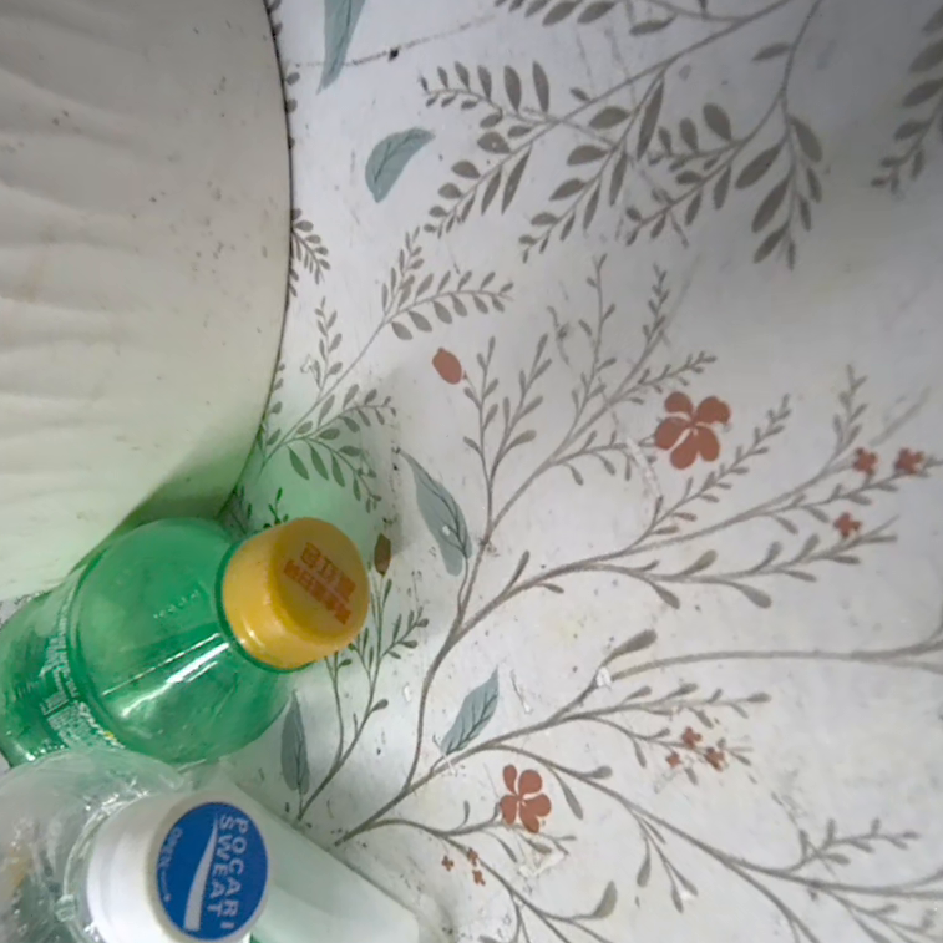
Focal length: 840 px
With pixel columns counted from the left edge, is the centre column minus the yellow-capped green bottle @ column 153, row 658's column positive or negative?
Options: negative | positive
positive
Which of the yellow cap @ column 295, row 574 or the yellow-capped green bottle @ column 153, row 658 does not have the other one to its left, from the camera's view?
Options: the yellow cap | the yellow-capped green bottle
the yellow-capped green bottle
